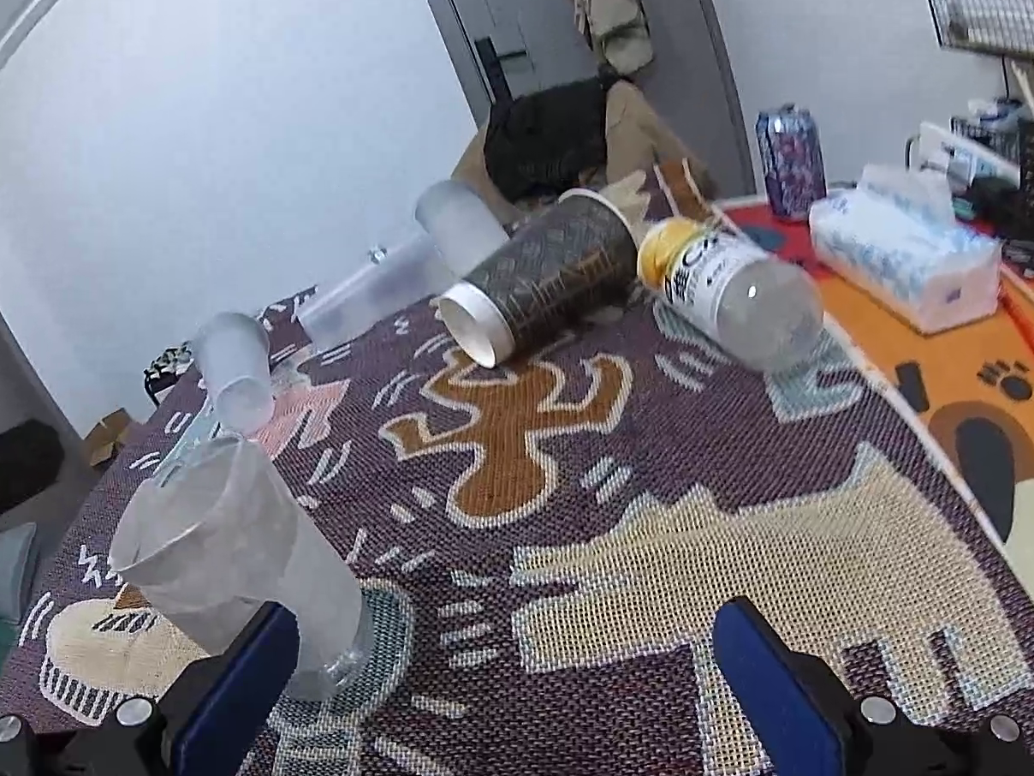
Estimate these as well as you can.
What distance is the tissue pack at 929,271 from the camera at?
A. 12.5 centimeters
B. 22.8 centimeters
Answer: B.
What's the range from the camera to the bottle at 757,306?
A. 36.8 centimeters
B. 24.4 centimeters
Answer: B.
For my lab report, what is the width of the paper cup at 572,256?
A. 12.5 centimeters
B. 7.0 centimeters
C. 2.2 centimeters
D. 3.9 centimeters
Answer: B.
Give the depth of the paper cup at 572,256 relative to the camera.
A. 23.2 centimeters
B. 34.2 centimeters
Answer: B.
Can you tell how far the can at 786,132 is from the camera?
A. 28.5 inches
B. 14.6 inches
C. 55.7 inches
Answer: B.
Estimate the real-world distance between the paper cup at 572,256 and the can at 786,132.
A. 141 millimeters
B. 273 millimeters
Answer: B.
